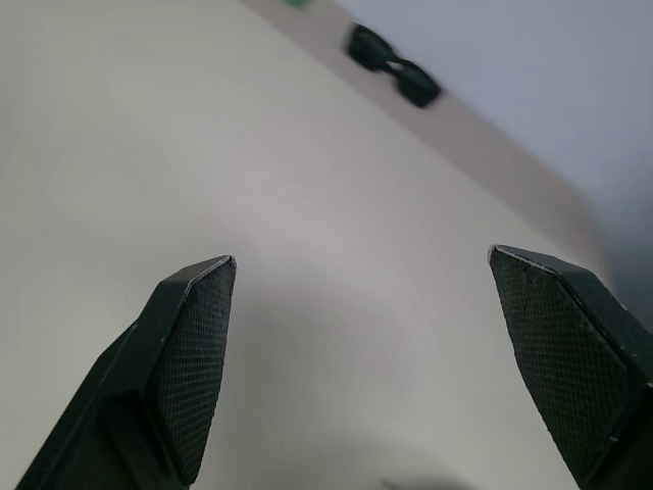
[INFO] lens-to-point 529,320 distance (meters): 0.082
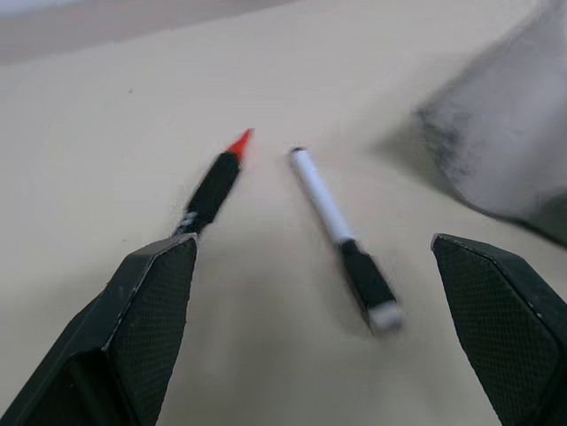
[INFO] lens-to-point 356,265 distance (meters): 0.139
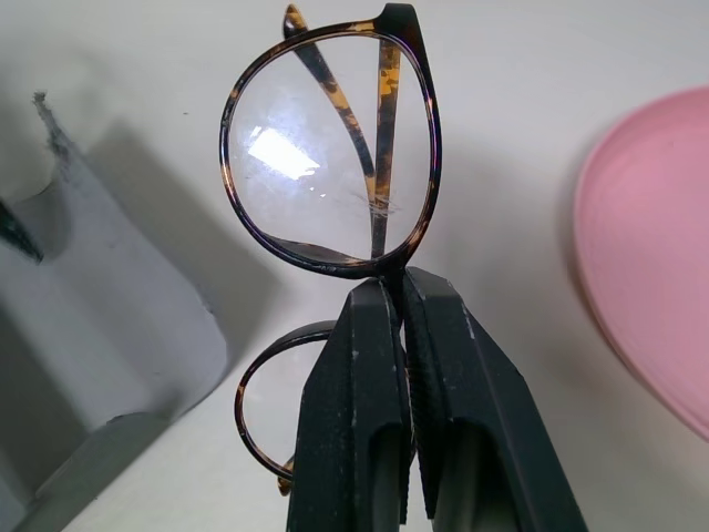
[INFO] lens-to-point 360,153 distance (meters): 0.111
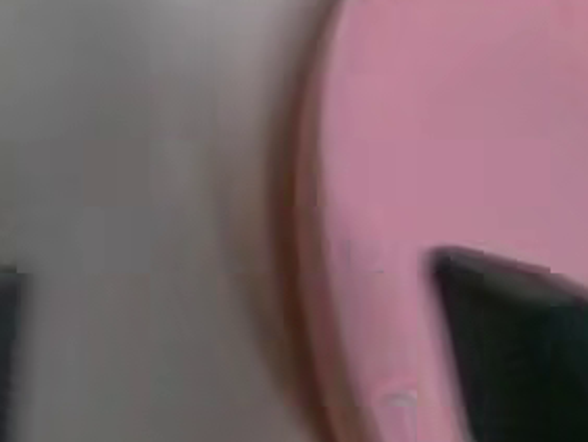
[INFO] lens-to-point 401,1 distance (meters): 0.185
